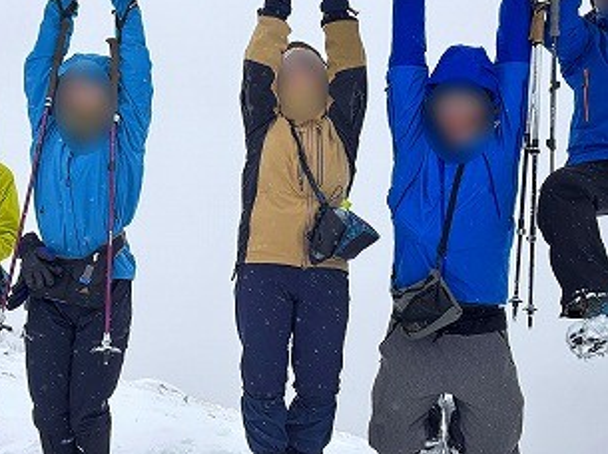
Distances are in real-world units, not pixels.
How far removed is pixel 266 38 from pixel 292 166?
0.60 meters

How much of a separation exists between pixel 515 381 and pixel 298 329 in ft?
3.58

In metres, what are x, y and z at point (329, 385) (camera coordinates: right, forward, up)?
(0.11, 5.04, -0.68)

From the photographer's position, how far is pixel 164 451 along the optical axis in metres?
8.29

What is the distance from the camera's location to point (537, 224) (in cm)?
507

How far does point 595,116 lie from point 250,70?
5.06 ft

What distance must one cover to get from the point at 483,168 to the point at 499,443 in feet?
4.17

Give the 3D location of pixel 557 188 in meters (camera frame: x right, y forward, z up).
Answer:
(1.07, 4.97, 0.16)

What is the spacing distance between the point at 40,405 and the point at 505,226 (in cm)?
222

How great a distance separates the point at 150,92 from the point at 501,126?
64.1 inches

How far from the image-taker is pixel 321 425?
5.05m

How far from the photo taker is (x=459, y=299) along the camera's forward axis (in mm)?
5318

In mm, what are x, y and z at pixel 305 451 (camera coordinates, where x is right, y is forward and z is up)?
(8, 5051, -964)

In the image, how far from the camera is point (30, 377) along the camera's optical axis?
5133mm

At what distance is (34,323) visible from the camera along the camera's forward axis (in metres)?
5.17

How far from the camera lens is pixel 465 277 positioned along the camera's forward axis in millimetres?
5302

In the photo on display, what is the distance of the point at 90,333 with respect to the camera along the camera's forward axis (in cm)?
513

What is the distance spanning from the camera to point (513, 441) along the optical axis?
5.44 m
